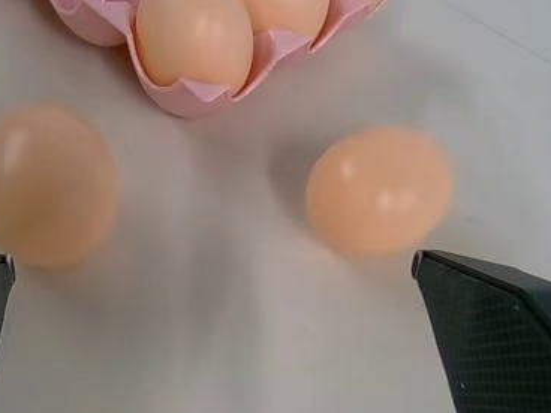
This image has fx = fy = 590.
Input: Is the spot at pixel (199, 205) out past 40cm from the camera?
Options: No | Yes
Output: No
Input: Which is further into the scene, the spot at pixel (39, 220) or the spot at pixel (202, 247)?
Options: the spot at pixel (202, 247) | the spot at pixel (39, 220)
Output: the spot at pixel (202, 247)
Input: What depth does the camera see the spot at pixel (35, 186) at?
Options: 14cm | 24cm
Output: 14cm
